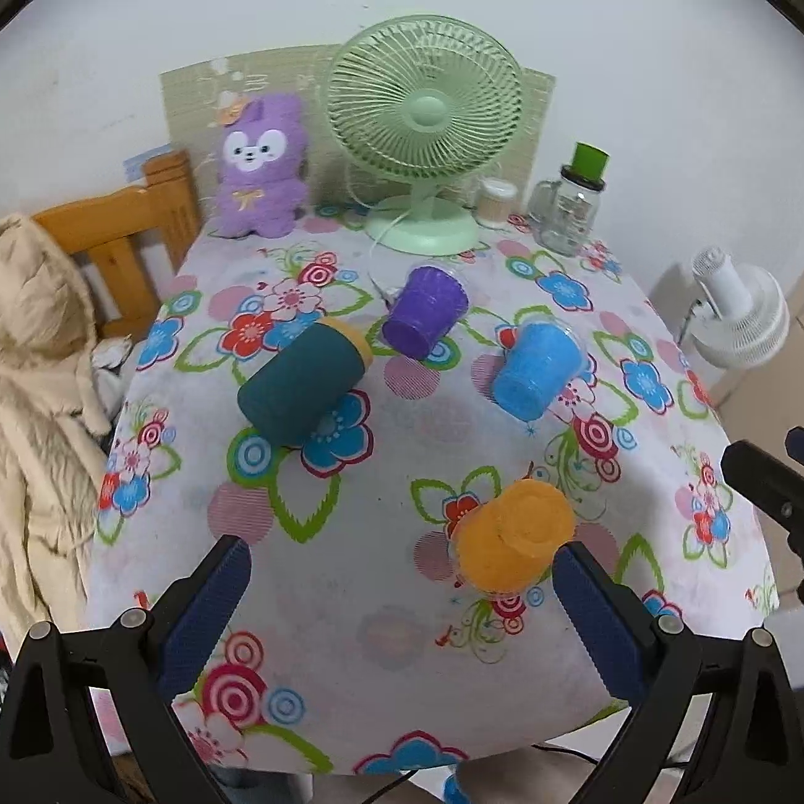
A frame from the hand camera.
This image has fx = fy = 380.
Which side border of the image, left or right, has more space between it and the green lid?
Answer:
left
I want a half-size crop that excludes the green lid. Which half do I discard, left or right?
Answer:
right
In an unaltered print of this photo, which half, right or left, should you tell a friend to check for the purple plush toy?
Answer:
left
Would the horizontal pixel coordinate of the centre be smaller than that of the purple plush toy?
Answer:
no
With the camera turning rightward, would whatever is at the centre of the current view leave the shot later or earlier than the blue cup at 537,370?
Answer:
earlier
